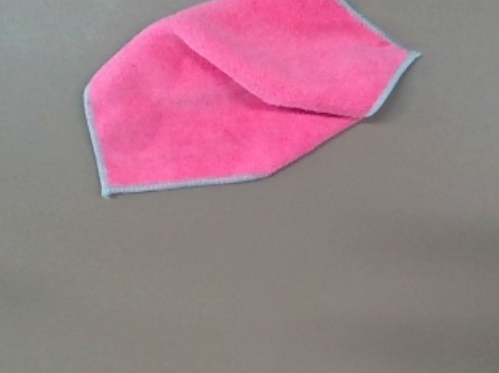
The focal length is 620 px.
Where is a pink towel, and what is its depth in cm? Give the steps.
Location: (232, 88)
Edges: (91, 130), (395, 43)
Size in pixels = √((395 - 91)² + (130 - 43)²) = 316 px
Actual size ≈ 25.7 cm
Depth = focal length × actual size / size in pixels = 620 × 25.7 / 316 = 50.4 cm
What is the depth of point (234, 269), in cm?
53.3
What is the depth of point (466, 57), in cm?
49.2
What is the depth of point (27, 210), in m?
0.523
